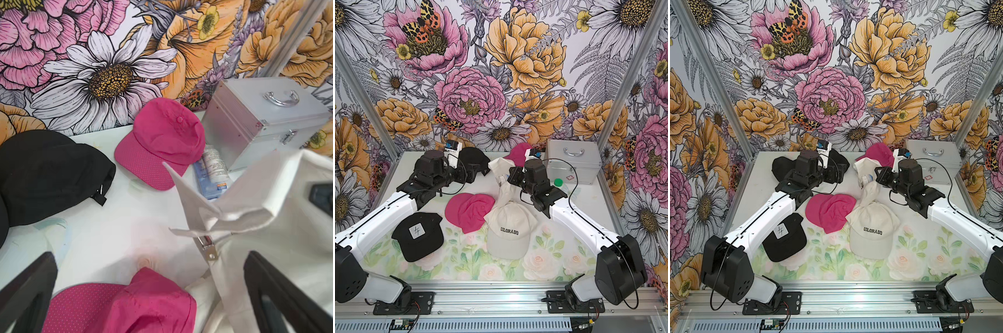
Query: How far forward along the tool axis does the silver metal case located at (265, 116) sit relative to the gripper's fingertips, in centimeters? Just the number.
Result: 33.8
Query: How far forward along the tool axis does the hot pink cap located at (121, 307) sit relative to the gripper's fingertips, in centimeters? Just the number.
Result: 8.3
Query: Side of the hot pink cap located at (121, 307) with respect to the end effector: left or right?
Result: left
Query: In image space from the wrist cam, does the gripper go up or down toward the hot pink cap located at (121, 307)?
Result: down
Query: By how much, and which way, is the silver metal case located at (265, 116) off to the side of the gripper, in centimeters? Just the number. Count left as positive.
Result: -23.9
